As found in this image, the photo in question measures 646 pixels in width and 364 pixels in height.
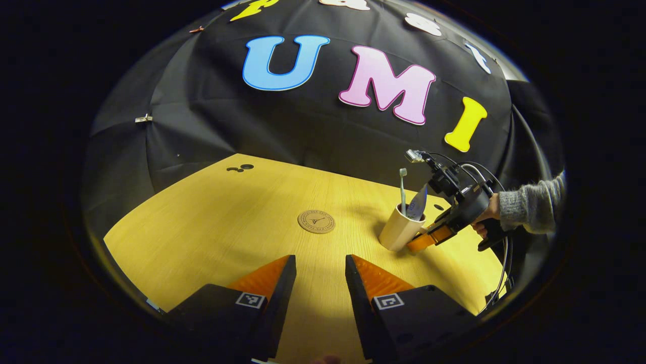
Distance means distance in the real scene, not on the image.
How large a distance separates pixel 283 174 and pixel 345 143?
0.903 feet

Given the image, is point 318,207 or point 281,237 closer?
point 281,237

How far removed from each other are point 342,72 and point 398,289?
648 millimetres

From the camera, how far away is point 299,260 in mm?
262

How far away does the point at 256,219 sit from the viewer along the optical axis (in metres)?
0.337

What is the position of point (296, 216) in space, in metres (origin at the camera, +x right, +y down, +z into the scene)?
(-0.064, 0.086, 0.388)

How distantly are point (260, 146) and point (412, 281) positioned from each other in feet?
2.438

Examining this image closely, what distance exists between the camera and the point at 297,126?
0.588 meters

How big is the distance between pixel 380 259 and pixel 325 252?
0.117m

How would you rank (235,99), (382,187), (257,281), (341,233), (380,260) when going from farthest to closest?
(382,187)
(235,99)
(341,233)
(380,260)
(257,281)

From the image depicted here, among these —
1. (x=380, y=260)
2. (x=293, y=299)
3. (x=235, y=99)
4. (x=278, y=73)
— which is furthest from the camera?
(x=235, y=99)

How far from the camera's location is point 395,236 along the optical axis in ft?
1.040

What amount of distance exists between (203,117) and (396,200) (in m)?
0.913

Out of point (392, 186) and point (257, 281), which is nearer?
point (257, 281)

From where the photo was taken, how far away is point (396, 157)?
624 mm

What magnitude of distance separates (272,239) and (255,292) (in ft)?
0.748

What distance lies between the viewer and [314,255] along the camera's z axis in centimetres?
28.1

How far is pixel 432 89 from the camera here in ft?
1.393

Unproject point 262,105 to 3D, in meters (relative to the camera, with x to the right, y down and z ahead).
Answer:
(-0.235, -0.356, 0.525)

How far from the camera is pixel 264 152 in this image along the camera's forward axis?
26.33 inches

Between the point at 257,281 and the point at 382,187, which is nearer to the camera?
the point at 257,281

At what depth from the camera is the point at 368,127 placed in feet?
1.845

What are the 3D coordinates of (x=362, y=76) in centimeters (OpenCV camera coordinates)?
(14.3, -44.4, 44.0)
